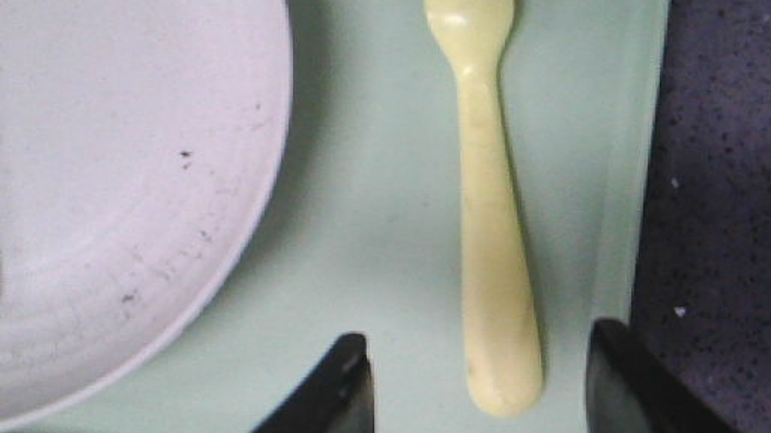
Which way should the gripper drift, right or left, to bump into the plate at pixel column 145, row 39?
left
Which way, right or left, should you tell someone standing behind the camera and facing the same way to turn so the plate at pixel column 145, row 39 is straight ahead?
left
